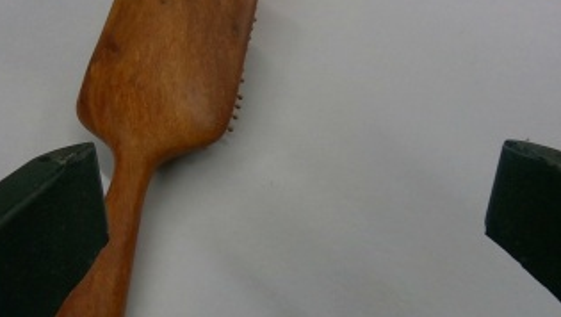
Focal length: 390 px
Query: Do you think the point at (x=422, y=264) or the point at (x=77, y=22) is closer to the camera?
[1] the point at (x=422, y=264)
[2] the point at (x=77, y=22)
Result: 1
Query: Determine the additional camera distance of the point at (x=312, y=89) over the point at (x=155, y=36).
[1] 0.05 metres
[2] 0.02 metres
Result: 1
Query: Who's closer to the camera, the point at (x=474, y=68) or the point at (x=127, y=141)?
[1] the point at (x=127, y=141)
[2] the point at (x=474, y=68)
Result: 1
